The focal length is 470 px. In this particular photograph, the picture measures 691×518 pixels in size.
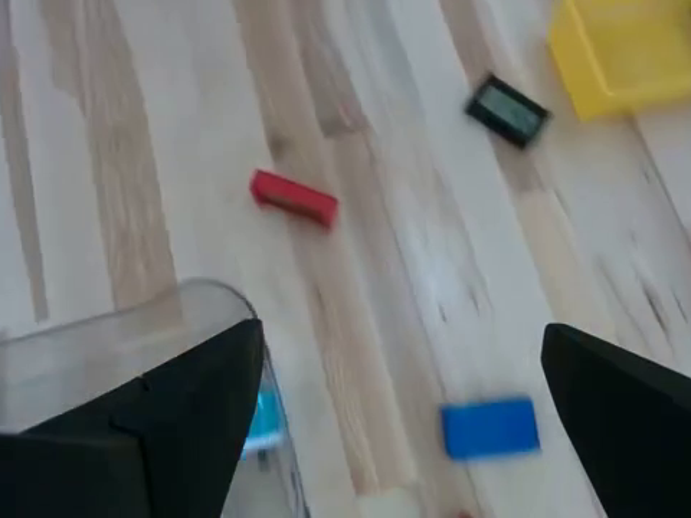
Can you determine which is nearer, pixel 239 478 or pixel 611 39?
pixel 239 478

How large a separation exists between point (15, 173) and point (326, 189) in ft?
0.78

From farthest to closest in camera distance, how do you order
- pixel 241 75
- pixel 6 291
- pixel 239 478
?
pixel 241 75 → pixel 6 291 → pixel 239 478

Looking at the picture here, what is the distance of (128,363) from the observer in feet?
1.08

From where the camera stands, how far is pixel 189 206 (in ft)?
1.17

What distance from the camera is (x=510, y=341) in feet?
1.12

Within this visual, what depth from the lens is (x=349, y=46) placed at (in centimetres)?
39.7

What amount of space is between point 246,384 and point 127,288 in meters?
0.28

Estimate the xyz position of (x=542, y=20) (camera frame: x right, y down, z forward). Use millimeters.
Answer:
(177, -214, 411)

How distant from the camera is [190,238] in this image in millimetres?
352

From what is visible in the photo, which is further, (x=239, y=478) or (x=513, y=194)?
(x=513, y=194)

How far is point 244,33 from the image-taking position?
0.40m

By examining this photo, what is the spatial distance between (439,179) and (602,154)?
0.466ft

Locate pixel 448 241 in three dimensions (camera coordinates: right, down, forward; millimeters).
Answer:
(80, -14, 358)

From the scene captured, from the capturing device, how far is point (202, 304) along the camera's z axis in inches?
13.38

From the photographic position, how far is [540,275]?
35.3 centimetres

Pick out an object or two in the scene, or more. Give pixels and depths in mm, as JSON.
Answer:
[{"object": "blue block", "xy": [490, 429], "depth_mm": 309}]

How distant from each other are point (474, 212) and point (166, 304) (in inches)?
9.53
